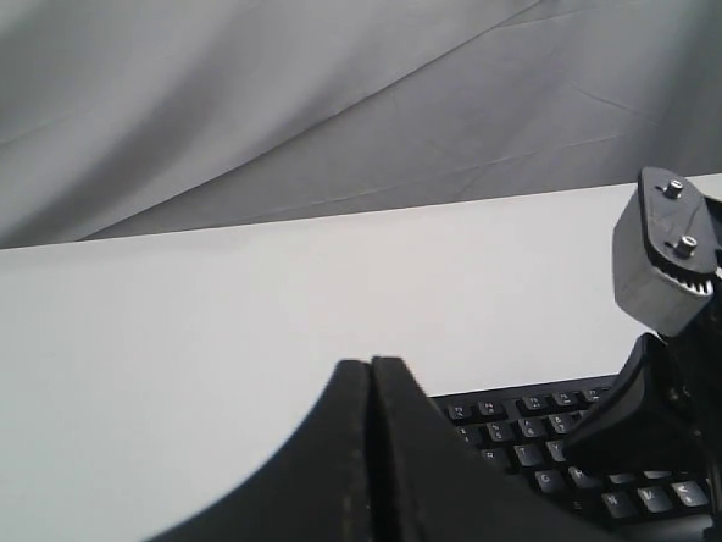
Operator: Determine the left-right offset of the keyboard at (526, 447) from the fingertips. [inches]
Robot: right 3.5 in
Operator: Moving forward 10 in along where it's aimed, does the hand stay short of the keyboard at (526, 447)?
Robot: no
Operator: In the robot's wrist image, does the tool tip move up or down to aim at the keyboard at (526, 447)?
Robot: down
